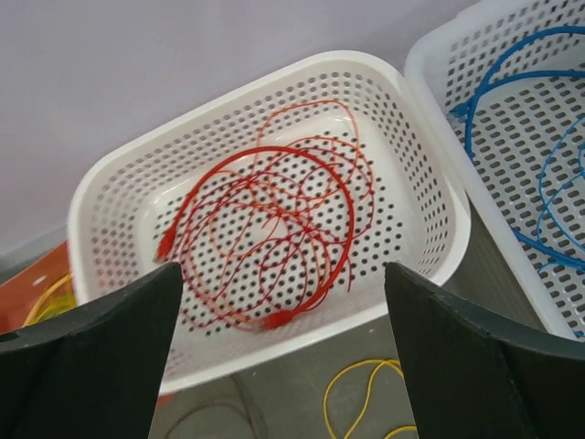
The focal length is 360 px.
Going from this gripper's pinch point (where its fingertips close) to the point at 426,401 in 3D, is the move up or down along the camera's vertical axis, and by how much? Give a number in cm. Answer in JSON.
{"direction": "down", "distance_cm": 3.3}

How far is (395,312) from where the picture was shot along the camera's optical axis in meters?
0.14

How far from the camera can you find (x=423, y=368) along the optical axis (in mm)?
107

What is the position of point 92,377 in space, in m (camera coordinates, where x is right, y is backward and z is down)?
(-0.045, -0.080, 0.035)

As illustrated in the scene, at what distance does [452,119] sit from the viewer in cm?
36.7

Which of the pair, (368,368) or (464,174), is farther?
(368,368)

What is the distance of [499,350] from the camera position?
0.228 feet

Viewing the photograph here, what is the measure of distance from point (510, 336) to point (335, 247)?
29.9cm

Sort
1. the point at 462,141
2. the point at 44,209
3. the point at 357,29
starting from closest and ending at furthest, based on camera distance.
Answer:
1. the point at 357,29
2. the point at 462,141
3. the point at 44,209

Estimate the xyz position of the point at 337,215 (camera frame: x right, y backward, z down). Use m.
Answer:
(0.048, -0.384, -0.008)

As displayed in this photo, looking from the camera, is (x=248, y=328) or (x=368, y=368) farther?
(x=248, y=328)

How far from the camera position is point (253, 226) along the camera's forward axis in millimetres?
400

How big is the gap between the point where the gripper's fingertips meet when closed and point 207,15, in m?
0.23

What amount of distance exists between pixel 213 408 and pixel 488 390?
1.196 feet

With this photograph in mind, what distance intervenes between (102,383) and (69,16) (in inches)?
10.02

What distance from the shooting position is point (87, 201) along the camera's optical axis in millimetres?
365

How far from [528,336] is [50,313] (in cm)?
48.5

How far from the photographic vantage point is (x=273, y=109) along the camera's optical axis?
1.229ft

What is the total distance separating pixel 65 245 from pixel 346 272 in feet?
0.99

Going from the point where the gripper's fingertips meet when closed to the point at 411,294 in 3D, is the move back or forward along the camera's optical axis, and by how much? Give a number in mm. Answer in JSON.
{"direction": "back", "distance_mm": 31}

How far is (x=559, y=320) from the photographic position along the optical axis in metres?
0.23

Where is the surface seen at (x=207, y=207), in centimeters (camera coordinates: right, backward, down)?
(-9.9, -41.7, -1.8)

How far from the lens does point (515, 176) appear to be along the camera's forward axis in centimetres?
35.3

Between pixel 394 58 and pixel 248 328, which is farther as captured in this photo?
pixel 394 58

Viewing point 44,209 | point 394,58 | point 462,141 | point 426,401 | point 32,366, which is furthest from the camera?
point 44,209

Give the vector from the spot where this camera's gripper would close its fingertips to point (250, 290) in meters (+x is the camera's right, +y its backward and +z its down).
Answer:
(-0.041, -0.238, 0.053)

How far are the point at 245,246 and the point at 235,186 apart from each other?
0.234ft
